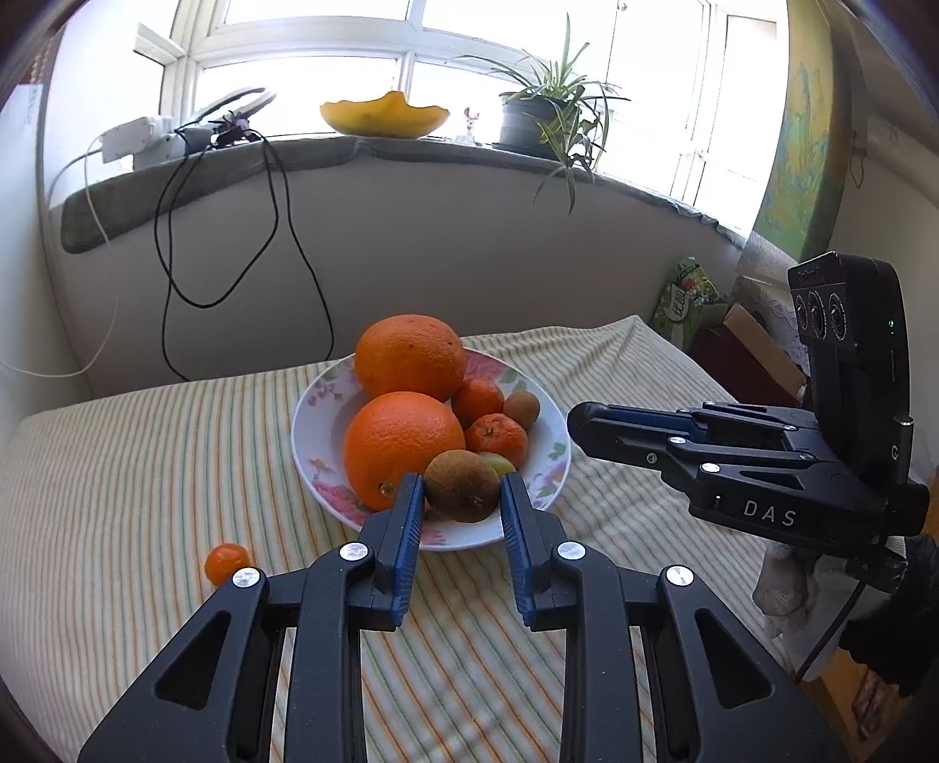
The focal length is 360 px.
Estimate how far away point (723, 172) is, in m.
1.34
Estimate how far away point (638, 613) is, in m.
0.06
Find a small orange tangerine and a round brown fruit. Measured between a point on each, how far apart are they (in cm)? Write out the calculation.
Small orange tangerine: pixel (228, 562), depth ≈ 14.0 cm
Round brown fruit: pixel (462, 485), depth ≈ 11.5 cm
Difference in the image plane ≈ 13.3 cm
Depth difference = 14.0 − 11.5 = 2.5 cm
Total distance = √(difference in the image plane² + depth difference²) = √(13.3² + 2.5²) = 13.5 cm
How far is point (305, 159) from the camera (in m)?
0.33
